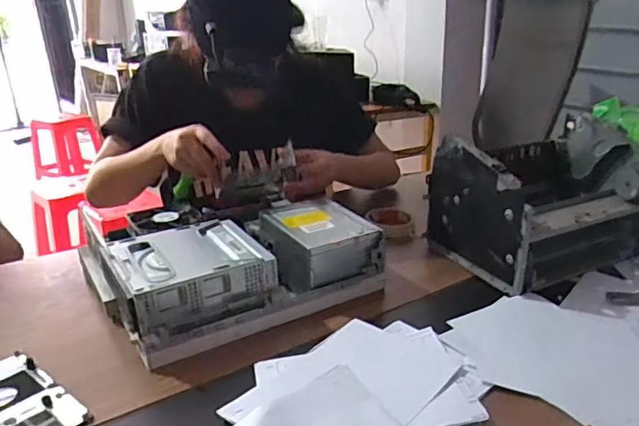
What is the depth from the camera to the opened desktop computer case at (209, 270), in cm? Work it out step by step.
Edges: (87, 282), (384, 274)
Actual size across the line of sight ≈ 40.6 cm
Apparent size = √((384 - 87)² + (282 - 274)²) = 297 px
Focal length ≈ 540 px
Distance from the camera = focal length × actual size / apparent size = 540 × 40.6 / 297 = 73.8 cm
